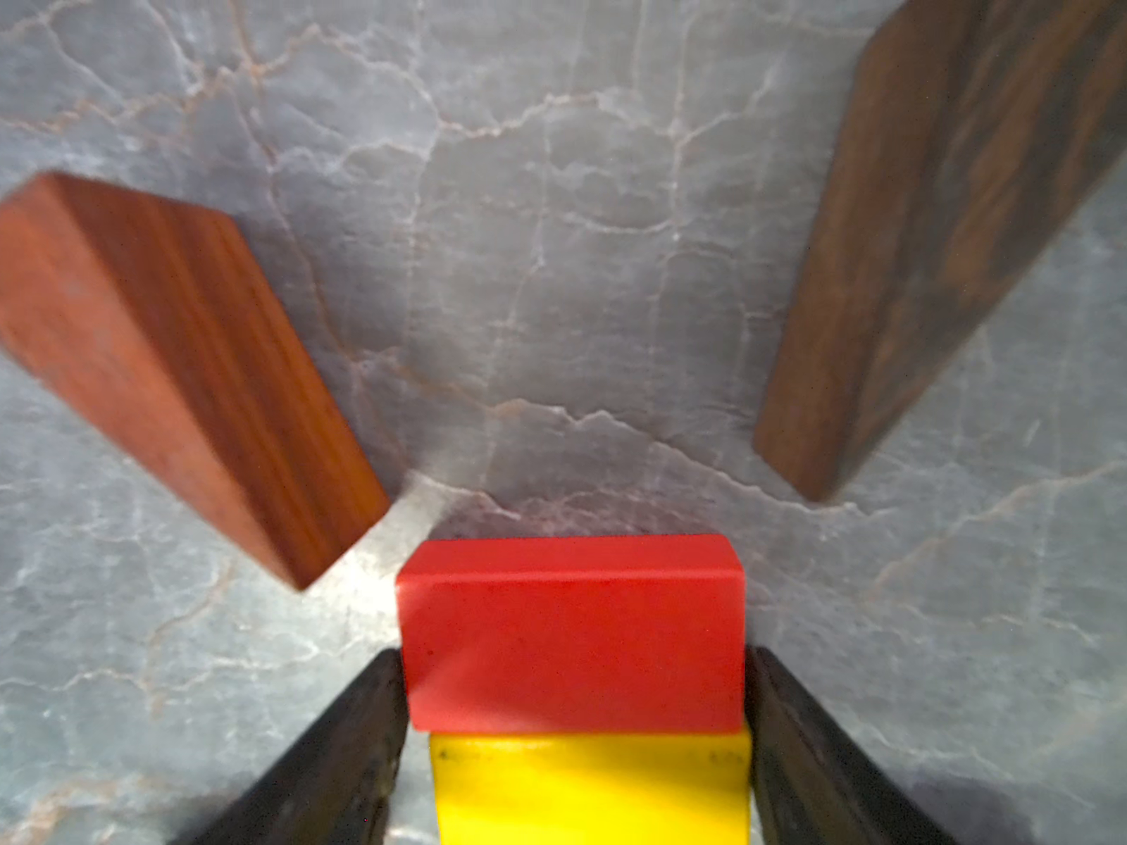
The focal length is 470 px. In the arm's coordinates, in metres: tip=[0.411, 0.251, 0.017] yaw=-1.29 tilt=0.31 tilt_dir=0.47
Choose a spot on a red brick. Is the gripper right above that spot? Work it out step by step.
Red brick: pixel (570, 629)
Going straight down, the gripper lands at: (567, 684)
Gap right in the image ≈ 0.001 m
Gap up in the image ≈ 0.019 m
Image right, in the arm's axes = (cos(yaw), sin(yaw)) = (cos(-1.29), sin(-1.29)) = (0.277, -0.961)
Image up, in the arm's axes = (-sin(yaw), cos(yaw)) = (0.961, 0.277)
Move = gap right × image right + gap up × image up = 0.001 × (0.277, -0.961) + 0.019 × (0.961, 0.277) = (0.019, 0.004) m
Goal = tip + move = (0.411, 0.251) + (0.019, 0.004) = (0.430, 0.255) m
Distance to move = √(0.019² + 0.004²) = 0.019 m
Lined up (within 0.02 m)? 0.019 < 0.02, so yes
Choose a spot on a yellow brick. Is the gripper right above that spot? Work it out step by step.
Yellow brick: pixel (592, 790)
Going straight down, the gripper lands at: (567, 684)
Gap right in the image ≈ 0.005 m
Gap up in the image ≈ -0.010 m
Image right, in the arm's axes = (cos(yaw), sin(yaw)) = (cos(-1.29), sin(-1.29)) = (0.277, -0.961)
Image up, in the arm's axes = (-sin(yaw), cos(yaw)) = (0.961, 0.277)
Move = gap right × image right + gap up × image up = 0.005 × (0.277, -0.961) + (-0.010) × (0.961, 0.277) = (-0.008, -0.008) m
Goal = tip + move = (0.411, 0.251) + (-0.008, -0.008) = (0.403, 0.243) m
Distance to move = √((-0.008)² + (-0.008)²) = 0.011 m
Lined up (within 0.02 m)? 0.011 < 0.02, so yes
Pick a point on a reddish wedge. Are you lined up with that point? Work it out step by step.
Reddish wedge: pixel (160, 365)
Going straight down, the gripper lands at: (567, 684)
Gap right in the image ≈ -0.053 m
Gap up in the image ≈ 0.061 m
Image right, in the arm's axes = (cos(yaw), sin(yaw)) = (cos(-1.29), sin(-1.29)) = (0.277, -0.961)
Image up, in the arm's axes = (-sin(yaw), cos(yaw)) = (0.961, 0.277)
Move = gap right × image right + gap up × image up = -0.053 × (0.277, -0.961) + 0.061 × (0.961, 0.277) = (0.044, 0.068) m
Goal = tip + move = (0.411, 0.251) + (0.044, 0.068) = (0.455, 0.319) m
Distance to move = √(0.044² + 0.068²) = 0.081 m
Lined up (within 0.02 m)? 0.081 ≥ 0.02, so no
